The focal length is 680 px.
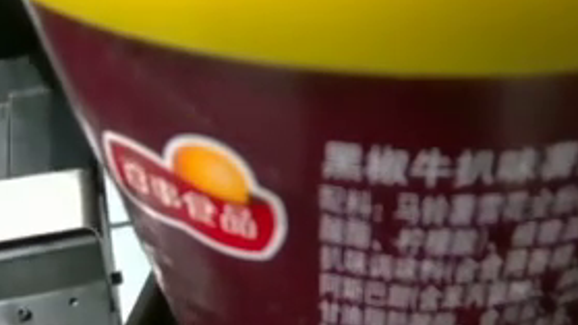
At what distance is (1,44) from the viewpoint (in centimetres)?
52.6

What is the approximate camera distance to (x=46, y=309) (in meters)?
0.461

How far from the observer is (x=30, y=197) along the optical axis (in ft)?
1.562

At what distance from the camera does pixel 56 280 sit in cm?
46.7

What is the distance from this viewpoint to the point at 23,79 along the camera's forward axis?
1.752ft

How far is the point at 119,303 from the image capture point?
1.582 feet

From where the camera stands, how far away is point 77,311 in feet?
1.509

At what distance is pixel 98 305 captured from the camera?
1.521ft

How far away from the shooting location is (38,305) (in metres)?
0.462
